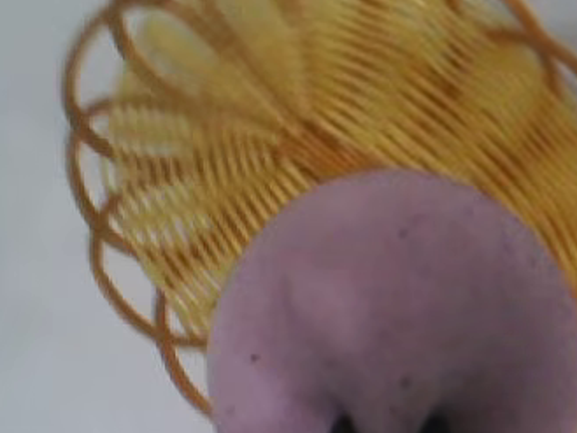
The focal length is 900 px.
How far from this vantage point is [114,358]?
0.991 ft

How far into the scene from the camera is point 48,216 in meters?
0.304

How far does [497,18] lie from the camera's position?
0.238m

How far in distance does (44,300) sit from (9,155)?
0.158 feet

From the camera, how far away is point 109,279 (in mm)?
304

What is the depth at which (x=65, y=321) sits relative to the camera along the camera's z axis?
1.001 ft

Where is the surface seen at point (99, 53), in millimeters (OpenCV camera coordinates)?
(-58, -50, 292)

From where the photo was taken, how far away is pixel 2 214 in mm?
308

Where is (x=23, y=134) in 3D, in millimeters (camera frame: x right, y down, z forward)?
(-84, -26, 302)

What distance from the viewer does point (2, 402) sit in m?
0.313

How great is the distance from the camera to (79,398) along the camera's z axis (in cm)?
30.5

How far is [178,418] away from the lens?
0.985 feet

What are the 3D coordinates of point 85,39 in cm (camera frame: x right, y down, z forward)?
(-6.2, -5.5, 29.2)
